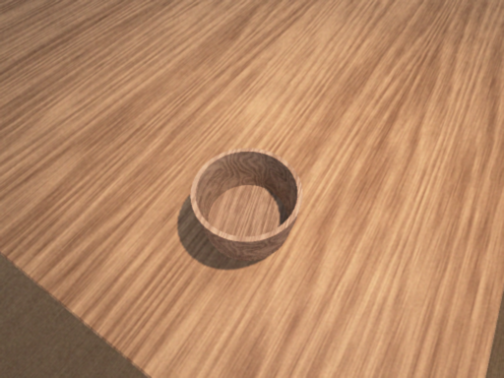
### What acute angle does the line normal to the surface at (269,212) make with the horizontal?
90 deg

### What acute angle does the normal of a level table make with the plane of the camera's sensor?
56 deg

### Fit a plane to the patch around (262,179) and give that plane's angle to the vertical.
7 deg

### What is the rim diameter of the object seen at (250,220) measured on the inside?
94 mm

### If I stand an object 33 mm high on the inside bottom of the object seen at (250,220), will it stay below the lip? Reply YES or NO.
YES

